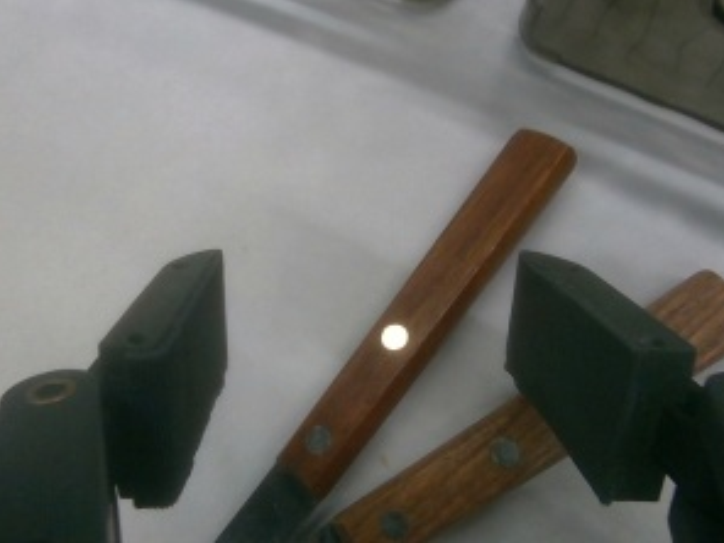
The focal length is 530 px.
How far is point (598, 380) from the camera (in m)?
0.07
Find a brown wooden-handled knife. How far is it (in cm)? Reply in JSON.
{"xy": [531, 169], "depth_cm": 12.4}
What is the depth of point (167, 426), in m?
0.07
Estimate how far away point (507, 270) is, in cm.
13.0
